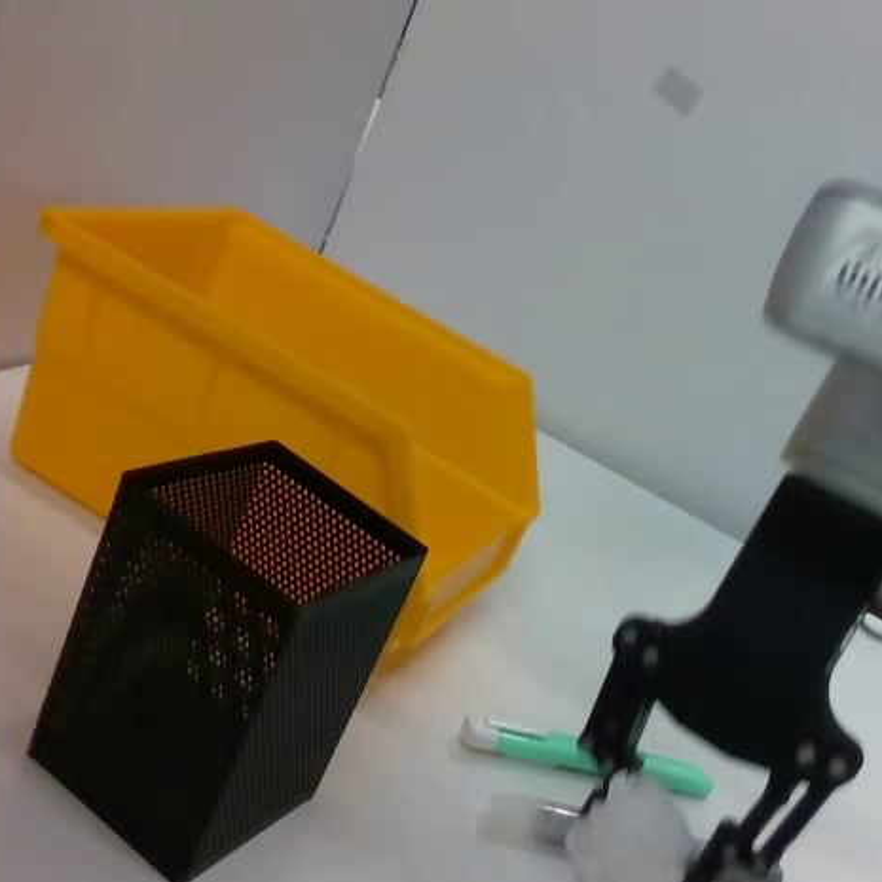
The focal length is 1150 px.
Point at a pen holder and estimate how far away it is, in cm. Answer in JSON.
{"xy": [245, 592], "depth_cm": 32.7}
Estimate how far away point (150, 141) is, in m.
0.642
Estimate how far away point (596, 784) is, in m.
0.504
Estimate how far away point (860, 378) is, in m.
0.339
